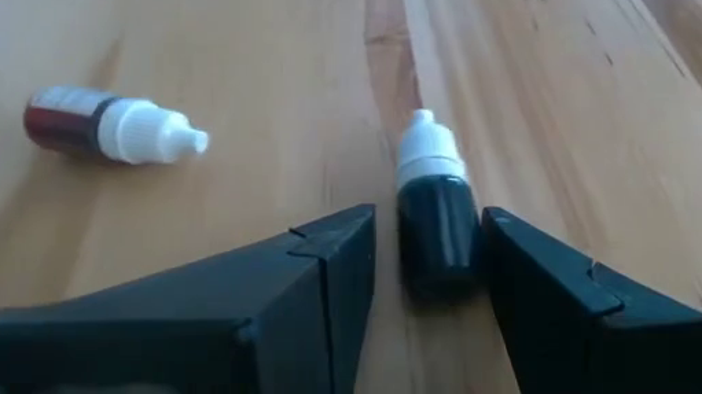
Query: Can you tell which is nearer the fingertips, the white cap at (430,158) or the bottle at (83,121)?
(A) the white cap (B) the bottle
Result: (A)
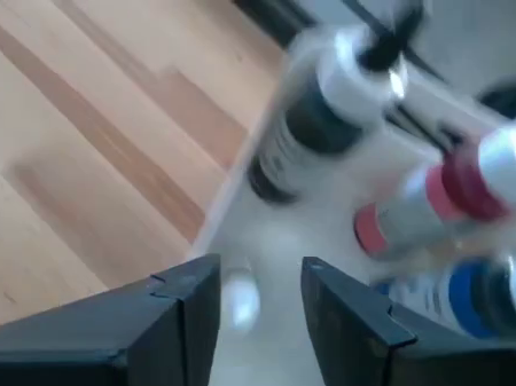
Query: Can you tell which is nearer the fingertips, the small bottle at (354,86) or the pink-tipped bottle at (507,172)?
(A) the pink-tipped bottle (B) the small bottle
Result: (B)
